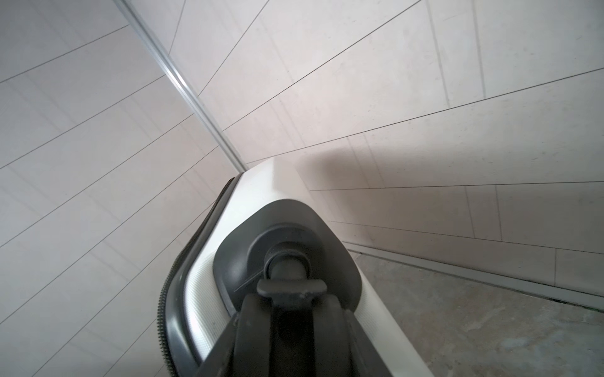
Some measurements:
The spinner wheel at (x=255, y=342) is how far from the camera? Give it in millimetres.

Around 64 mm.

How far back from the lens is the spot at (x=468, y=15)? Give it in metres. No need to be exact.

Around 0.23 m.

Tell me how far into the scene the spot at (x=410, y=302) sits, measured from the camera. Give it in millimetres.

Around 457 mm.

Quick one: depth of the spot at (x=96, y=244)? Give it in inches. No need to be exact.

Around 23 in.

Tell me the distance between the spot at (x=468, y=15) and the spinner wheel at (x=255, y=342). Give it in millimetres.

Around 346 mm.

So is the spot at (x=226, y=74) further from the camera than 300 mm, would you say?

Yes.

